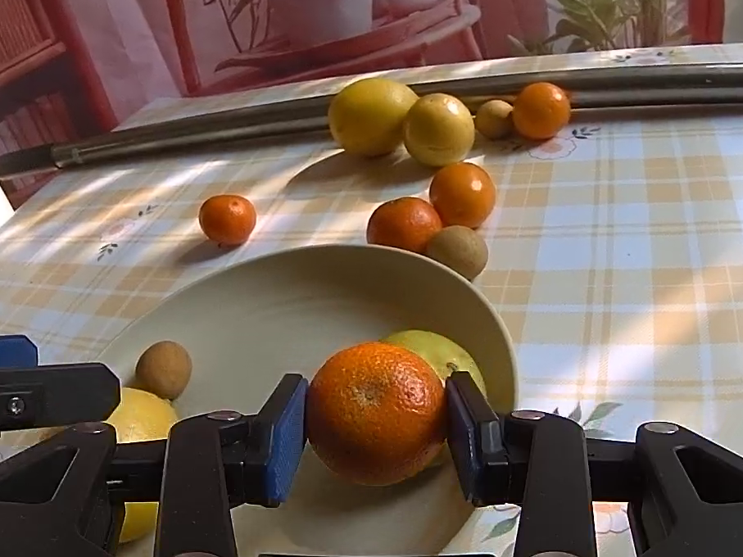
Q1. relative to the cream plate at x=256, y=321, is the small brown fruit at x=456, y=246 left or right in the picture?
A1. Right.

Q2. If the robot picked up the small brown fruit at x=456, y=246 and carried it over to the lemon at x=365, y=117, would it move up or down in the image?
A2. Up.

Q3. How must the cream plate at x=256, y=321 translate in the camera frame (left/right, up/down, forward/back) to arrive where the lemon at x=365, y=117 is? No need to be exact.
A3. 50mm to the right, 118mm up and 101mm forward.

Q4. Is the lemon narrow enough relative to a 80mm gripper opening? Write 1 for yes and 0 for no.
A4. 1

